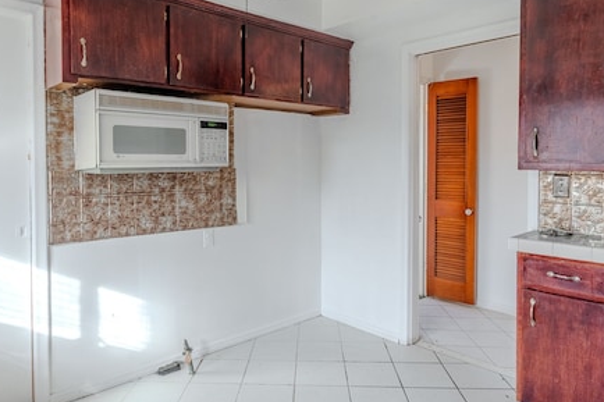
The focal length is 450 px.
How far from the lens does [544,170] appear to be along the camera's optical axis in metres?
2.38

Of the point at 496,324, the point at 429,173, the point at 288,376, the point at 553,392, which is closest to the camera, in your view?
the point at 553,392

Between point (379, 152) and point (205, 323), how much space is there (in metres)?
1.76

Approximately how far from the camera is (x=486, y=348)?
3242mm

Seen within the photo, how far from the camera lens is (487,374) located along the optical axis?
2.85 metres

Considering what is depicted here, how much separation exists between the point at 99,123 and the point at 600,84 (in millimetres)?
2406

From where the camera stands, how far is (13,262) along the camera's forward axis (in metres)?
2.32

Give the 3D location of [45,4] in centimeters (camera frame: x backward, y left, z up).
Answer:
(-228, 136, 104)

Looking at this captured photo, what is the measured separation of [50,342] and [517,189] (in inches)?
144

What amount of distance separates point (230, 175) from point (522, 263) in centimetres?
192

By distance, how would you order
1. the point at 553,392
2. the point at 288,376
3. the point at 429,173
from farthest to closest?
the point at 429,173 > the point at 288,376 > the point at 553,392

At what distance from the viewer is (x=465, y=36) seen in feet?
9.52

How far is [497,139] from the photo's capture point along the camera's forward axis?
4.00 meters

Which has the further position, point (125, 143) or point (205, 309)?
point (205, 309)

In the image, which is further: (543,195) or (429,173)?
(429,173)

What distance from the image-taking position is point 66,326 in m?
2.47

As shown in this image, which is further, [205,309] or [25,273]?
[205,309]

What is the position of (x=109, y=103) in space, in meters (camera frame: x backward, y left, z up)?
(-2.20, 0.97, 0.49)

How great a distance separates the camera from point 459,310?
410cm

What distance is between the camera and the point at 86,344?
2.56 meters

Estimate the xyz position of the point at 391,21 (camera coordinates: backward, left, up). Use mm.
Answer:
(-3003, -612, 1231)

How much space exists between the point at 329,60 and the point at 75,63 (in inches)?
70.9

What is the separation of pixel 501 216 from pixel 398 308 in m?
1.43
